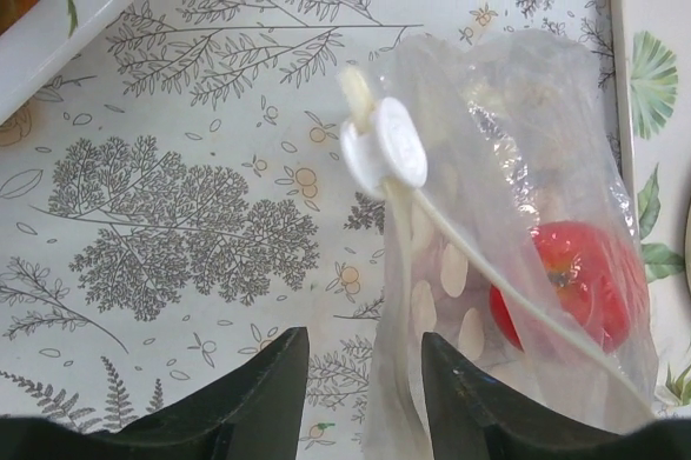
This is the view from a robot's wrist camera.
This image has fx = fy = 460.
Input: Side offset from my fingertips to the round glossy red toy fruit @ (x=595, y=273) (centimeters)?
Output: right by 12.1 cm
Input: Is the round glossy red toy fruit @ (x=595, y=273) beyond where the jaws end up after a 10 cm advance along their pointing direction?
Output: no
